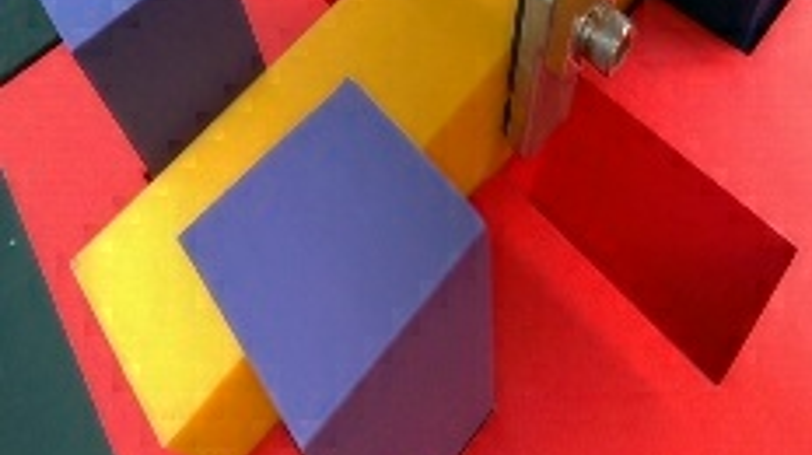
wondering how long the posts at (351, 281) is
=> 2.2 inches.
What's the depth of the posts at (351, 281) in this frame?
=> 2.7 inches.
